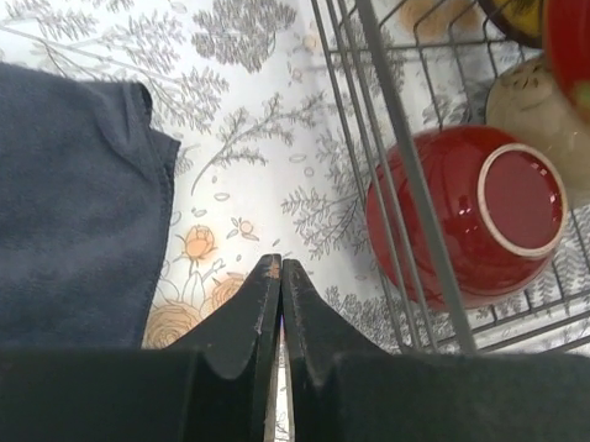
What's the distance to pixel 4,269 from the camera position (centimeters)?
About 23.1 centimeters.
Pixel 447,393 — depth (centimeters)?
It's 3.3 centimeters away.
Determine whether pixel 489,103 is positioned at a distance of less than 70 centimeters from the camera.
Yes
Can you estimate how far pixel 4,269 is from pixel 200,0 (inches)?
Looks like 7.8 inches.
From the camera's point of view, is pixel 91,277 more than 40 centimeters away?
No
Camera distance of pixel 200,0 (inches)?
Roughly 12.0 inches from the viewpoint.
